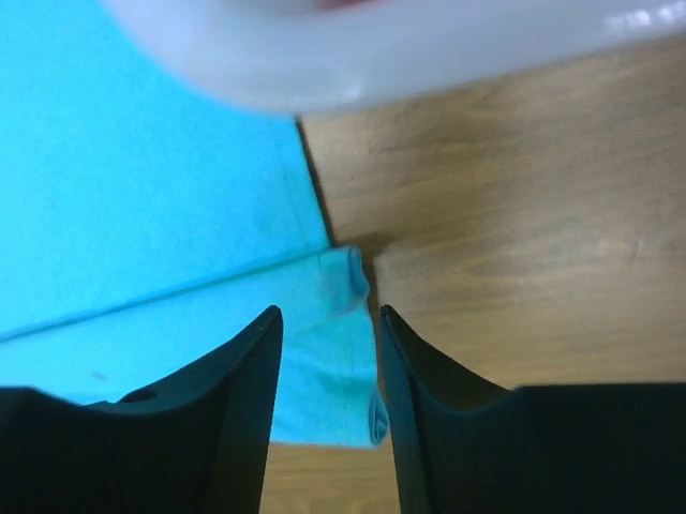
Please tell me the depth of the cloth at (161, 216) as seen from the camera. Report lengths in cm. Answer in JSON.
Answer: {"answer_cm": 20.5}
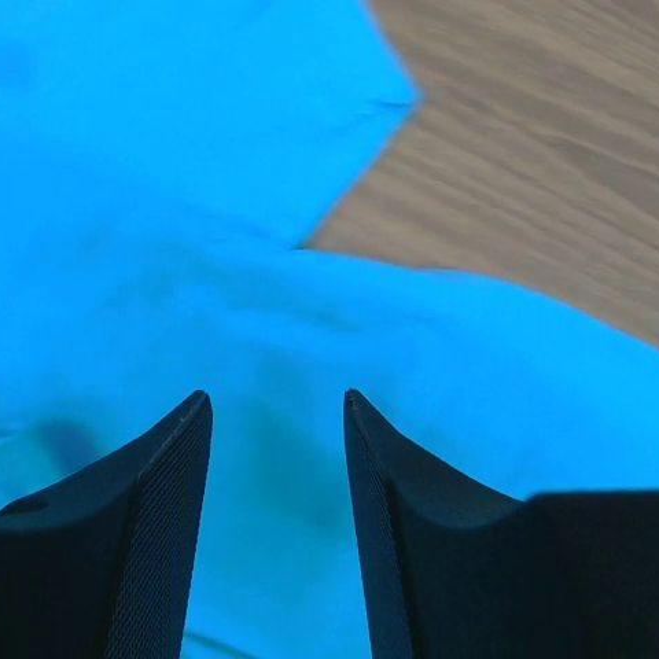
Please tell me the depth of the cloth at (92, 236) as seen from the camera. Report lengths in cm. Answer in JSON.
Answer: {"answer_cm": 19.1}
